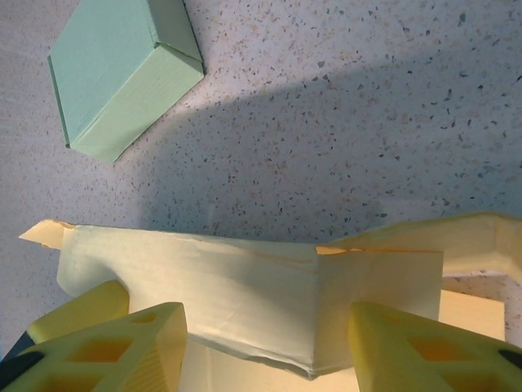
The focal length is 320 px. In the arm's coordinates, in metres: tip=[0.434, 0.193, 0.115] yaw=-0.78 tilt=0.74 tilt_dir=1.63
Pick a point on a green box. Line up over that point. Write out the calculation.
Green box: pixel (123, 73)
Where the gripper would land: (275, 313)
Error right in the image ~ -0.165 m
Error up in the image ~ 0.130 m
Image right, in the arm's axes = (cos(yaw), sin(yaw)) = (cos(-0.78), sin(-0.78)) = (0.711, -0.703)
Image up, in the arm's axes = (-sin(yaw), cos(yaw)) = (0.703, 0.711)
Move = error right * image right + error up * image up = -0.165 * (0.711, -0.703) + 0.130 * (0.703, 0.711) = (-0.026, 0.208) m
Target = tip + move = (0.434, 0.193) + (-0.026, 0.208) = (0.408, 0.401) m
Distance to move = sqrt((-0.026)**2 + 0.208**2) = 0.210 m
Lined up before the move (within 0.02 m)? 0.210 >= 0.02, so no
